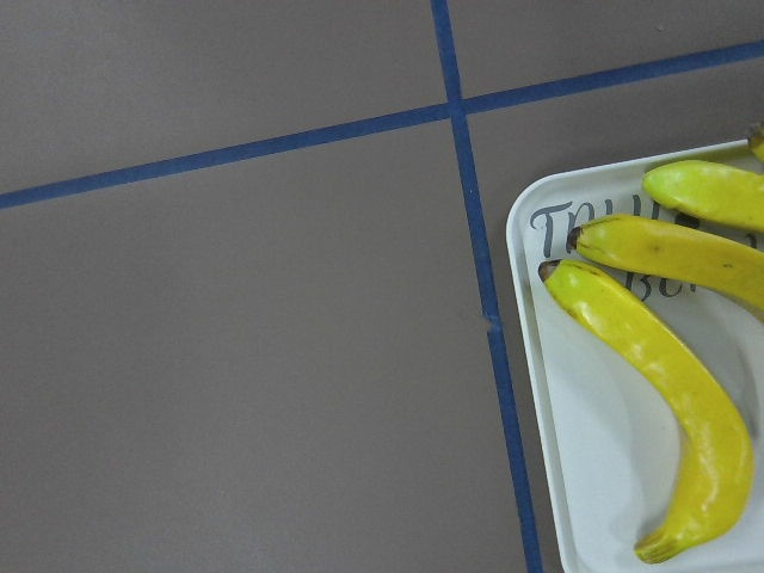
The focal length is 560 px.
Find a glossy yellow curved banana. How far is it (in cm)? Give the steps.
Location: (646, 245)
Opposite edges: (664, 276), (679, 226)
Apparent span = √((679 - 664)² + (276 - 226)²) = 52 px
Real span ≈ 2.9 cm
Distance = focal length × real span / apparent span = 560 × 2.9 / 52 = 31.2 cm
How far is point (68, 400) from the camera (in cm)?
37.9
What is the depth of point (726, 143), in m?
0.324
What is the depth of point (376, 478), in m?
0.361
